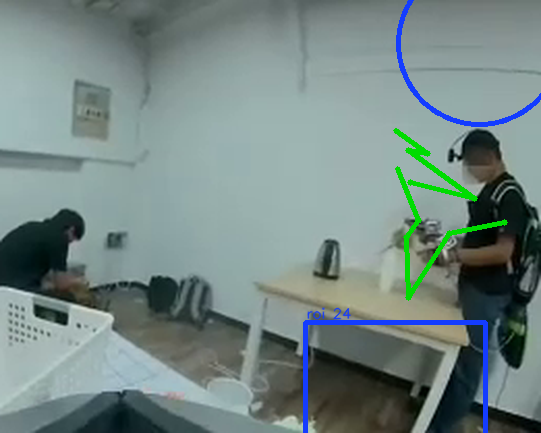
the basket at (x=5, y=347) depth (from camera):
0.4 m.
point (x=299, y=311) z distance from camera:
2.6 m.
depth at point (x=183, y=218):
3.1 m.
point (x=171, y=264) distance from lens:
3.2 m.
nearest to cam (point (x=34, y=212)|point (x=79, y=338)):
Point (x=79, y=338).
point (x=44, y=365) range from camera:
0.4 m.
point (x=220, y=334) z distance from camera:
2.6 m.
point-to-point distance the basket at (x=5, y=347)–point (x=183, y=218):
2.7 m.
